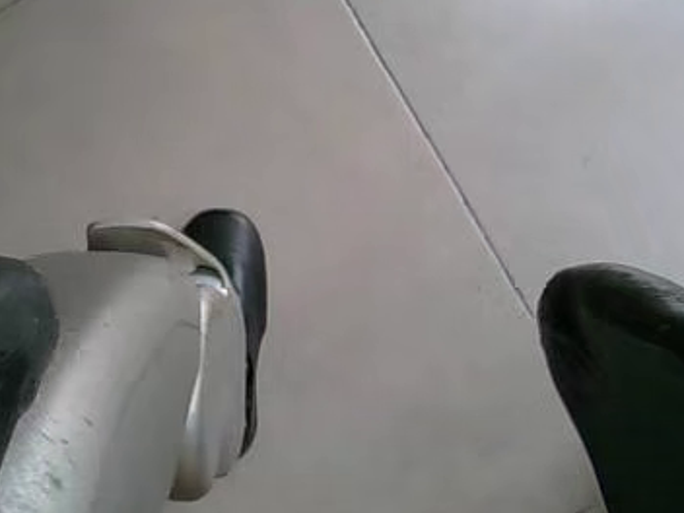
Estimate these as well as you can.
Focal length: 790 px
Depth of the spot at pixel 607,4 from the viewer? 64.4 cm.
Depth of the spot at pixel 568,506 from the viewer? 68.1 cm.
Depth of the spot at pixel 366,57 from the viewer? 63.0 cm.
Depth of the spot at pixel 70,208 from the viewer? 61.9 cm.
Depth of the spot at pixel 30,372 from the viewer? 9.4 cm.
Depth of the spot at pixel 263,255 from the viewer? 63.5 cm.
